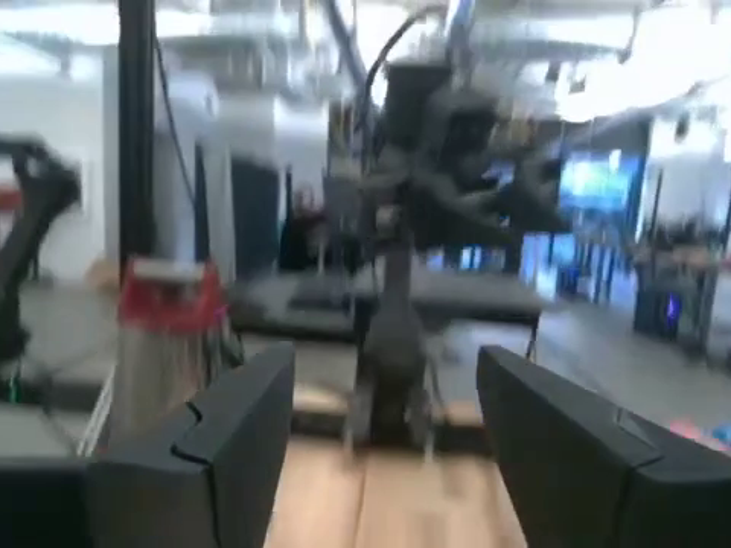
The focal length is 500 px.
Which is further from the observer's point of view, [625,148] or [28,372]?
[625,148]

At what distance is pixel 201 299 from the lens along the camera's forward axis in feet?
1.870

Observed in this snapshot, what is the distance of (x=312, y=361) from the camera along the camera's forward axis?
3.343ft

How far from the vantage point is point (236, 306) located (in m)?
1.151

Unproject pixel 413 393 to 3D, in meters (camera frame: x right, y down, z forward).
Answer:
(0.066, 0.167, 0.691)

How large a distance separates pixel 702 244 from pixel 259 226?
4359 millimetres

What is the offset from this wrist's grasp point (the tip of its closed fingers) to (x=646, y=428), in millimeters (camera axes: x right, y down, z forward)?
(32, 2, -41)

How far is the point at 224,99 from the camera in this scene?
201.82 inches

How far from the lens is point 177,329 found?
0.564 m

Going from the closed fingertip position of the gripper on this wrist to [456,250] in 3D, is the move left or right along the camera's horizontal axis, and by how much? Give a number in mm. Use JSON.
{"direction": "right", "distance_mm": 60}

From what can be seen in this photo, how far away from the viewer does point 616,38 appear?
4.782m

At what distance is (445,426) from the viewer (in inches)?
27.59

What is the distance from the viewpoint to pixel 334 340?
3.551ft

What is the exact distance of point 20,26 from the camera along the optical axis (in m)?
4.506

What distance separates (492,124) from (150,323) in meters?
0.427

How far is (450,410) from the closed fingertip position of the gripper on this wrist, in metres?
0.703

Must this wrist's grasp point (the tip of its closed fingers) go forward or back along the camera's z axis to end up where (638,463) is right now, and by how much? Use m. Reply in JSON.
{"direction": "back", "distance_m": 0.050}

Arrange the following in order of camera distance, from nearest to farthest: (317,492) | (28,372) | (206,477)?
1. (206,477)
2. (317,492)
3. (28,372)

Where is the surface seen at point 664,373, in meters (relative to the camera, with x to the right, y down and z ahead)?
(2.218, 0.741, 3.706)

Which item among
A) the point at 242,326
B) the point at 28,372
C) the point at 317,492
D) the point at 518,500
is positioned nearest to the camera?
the point at 518,500

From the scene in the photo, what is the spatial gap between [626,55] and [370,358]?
209.64 inches

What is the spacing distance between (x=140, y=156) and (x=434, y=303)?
0.641 m

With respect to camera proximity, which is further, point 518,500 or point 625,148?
point 625,148

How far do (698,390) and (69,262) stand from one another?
5.951 m

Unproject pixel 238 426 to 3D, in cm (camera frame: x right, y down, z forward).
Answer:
(-1.8, 2.1, 6.8)

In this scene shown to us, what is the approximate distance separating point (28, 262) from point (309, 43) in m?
4.777
